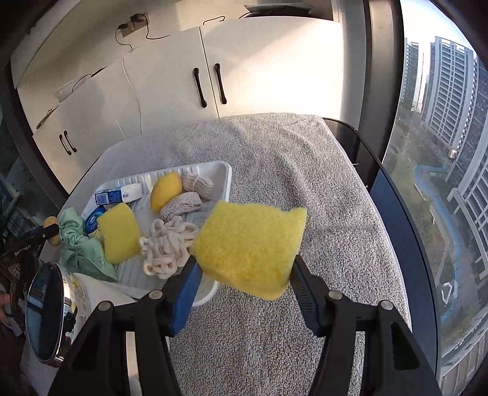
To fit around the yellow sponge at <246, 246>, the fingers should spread 61 millimeters.
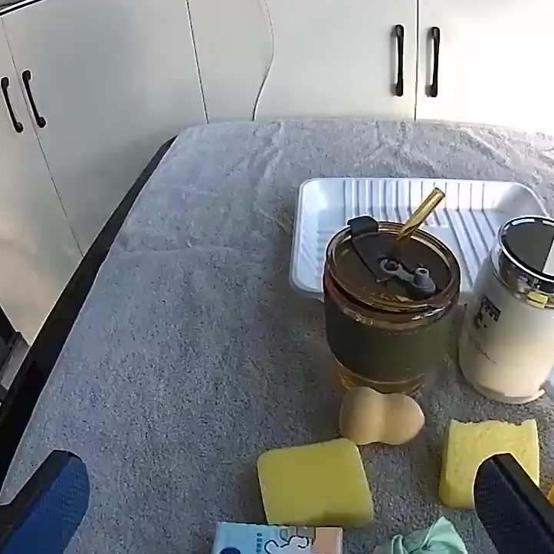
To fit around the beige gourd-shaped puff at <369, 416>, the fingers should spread 33 millimeters.
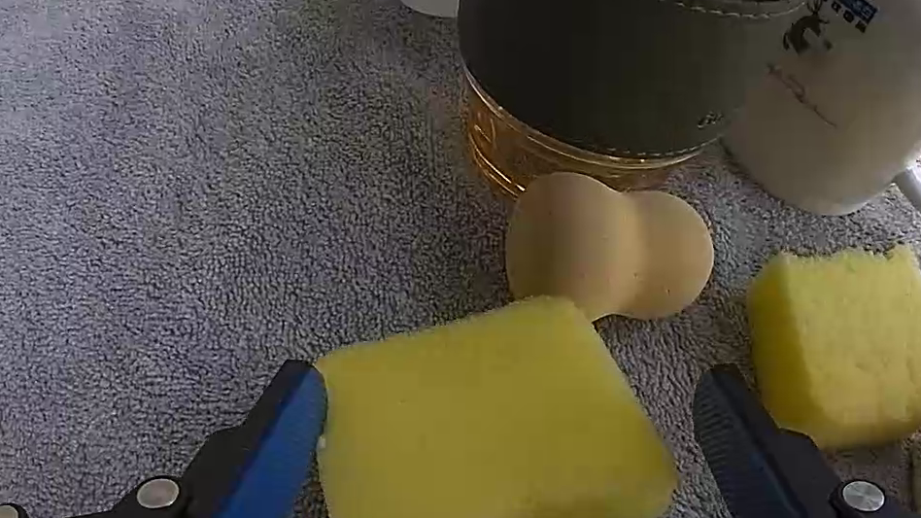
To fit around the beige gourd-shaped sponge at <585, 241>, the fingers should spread 32 millimeters.
